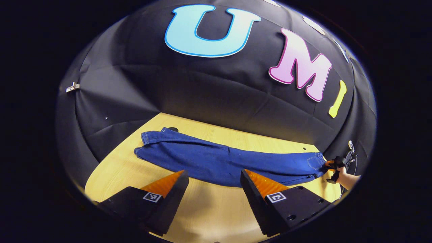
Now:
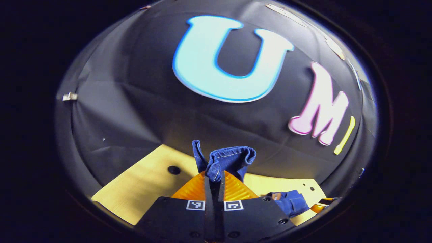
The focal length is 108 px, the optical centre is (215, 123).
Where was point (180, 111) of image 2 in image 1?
[173, 72]
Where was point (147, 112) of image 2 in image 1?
[146, 81]
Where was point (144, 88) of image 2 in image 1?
[143, 63]
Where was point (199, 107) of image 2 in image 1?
[186, 66]
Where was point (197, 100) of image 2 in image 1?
[184, 61]
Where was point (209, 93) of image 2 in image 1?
[194, 53]
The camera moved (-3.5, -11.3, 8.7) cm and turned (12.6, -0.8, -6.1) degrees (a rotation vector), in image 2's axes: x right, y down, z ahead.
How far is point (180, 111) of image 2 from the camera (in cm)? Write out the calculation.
Same point in image 1: (173, 72)
Lens distortion: too large to triangulate
Depth ≈ 30.7 cm
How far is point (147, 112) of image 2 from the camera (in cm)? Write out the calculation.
Same point in image 1: (146, 81)
Lens distortion: too large to triangulate
Depth ≈ 34.1 cm
